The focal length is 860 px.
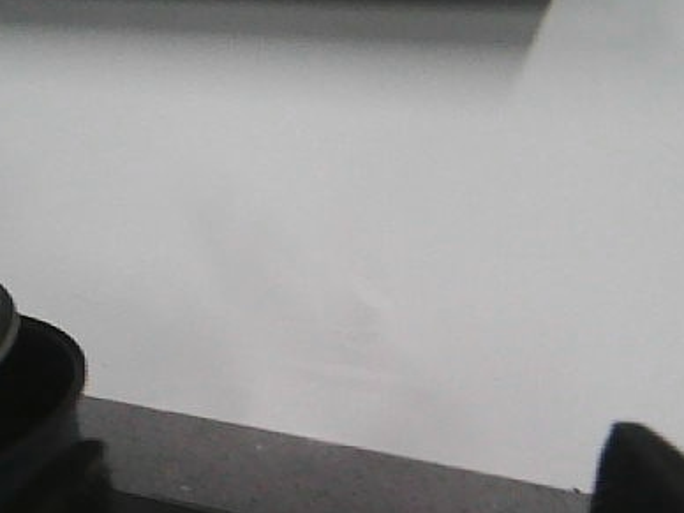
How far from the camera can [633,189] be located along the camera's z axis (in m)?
0.455

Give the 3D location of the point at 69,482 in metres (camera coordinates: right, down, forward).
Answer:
(-0.030, 0.025, 0.098)

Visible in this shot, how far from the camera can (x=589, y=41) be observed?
0.441 metres

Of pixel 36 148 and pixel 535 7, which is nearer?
pixel 535 7

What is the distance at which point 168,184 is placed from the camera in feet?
1.832

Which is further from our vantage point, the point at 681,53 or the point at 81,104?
the point at 81,104

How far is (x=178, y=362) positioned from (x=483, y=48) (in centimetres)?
29.9

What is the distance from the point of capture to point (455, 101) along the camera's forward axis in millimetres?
476

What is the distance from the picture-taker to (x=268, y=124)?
52.0 centimetres

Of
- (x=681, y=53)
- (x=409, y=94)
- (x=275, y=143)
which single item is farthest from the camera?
(x=275, y=143)

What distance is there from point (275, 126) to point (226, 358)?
16.7 cm

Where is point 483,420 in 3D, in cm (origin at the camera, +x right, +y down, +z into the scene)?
(8.7, 10.1, 53.0)

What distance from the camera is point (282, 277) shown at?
0.550 metres

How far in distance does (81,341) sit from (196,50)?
0.234 meters

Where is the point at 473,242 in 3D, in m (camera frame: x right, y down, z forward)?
(0.076, -0.008, 0.496)

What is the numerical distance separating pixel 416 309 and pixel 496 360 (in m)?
0.056

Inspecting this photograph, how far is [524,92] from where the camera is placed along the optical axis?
1.510 ft

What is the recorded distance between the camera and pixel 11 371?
1.095ft

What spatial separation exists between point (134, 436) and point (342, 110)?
0.263m

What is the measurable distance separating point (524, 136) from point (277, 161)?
0.150 meters

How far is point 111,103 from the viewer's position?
0.555 m

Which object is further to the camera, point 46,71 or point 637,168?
point 46,71

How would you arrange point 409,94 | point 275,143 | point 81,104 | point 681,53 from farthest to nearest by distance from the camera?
point 81,104, point 275,143, point 409,94, point 681,53
